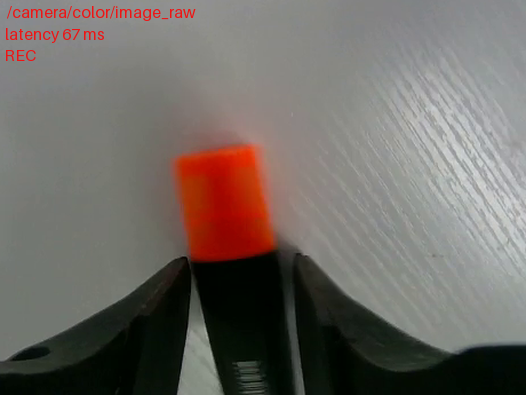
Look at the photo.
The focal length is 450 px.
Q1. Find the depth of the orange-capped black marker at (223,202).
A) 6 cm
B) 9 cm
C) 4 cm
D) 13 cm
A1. D

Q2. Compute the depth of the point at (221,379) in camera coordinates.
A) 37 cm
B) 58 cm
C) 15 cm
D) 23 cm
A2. C

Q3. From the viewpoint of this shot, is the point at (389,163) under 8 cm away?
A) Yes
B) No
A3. B

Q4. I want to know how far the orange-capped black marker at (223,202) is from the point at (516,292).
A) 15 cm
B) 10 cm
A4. B

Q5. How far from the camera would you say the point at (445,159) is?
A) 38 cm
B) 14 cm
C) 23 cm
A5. B

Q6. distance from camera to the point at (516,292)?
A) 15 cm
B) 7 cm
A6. A

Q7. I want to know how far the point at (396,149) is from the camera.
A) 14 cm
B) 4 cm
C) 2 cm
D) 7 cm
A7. A

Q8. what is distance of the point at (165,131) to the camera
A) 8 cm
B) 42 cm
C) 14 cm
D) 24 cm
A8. C

